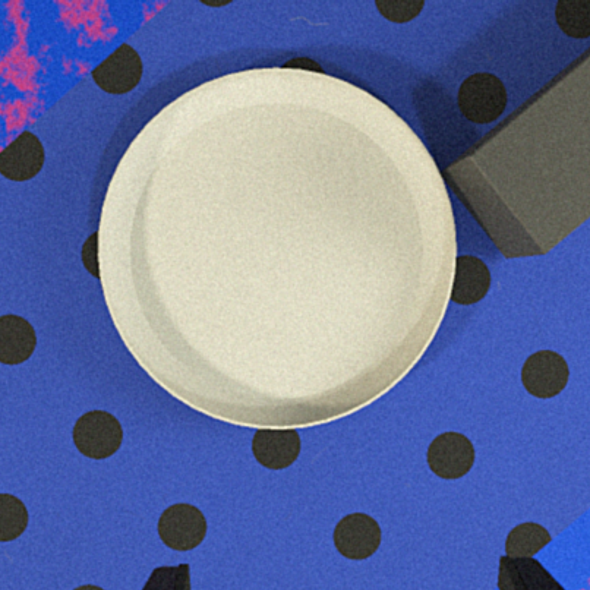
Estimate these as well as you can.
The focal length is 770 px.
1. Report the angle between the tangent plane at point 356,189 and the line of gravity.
90 deg
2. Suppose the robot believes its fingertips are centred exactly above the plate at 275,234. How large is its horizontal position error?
6 centimetres
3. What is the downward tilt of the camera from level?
86 deg
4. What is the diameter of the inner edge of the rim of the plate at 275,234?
16 centimetres
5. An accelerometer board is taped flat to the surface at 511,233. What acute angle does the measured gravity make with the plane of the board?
0 deg
